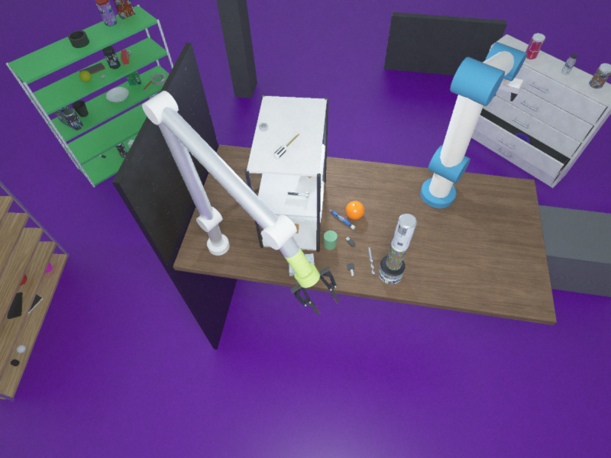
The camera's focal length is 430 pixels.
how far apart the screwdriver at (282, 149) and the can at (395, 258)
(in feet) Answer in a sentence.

They're about 1.7 feet apart.

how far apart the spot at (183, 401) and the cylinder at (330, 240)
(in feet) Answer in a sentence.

They're about 4.2 feet apart.

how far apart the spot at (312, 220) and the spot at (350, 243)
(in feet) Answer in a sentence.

They're about 0.6 feet apart.

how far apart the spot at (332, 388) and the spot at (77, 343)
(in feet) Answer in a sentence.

They're about 4.7 feet apart.

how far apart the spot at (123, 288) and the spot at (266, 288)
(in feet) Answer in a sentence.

They're about 2.8 feet apart.

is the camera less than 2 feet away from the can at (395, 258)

no

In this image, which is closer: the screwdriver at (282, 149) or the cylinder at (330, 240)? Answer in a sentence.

Pretty sure it's the screwdriver.

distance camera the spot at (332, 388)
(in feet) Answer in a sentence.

It's about 7.4 feet away.

